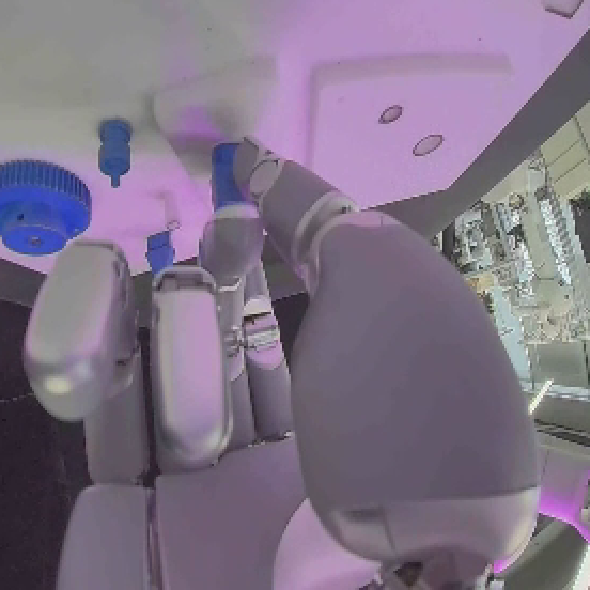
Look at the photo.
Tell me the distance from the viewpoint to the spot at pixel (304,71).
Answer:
104 mm
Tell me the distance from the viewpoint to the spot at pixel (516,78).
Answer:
123 mm
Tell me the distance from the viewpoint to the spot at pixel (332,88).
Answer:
109 mm
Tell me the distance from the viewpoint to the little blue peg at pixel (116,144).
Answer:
97 mm
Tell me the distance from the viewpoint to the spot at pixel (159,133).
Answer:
112 mm
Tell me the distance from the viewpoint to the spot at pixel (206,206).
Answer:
185 mm
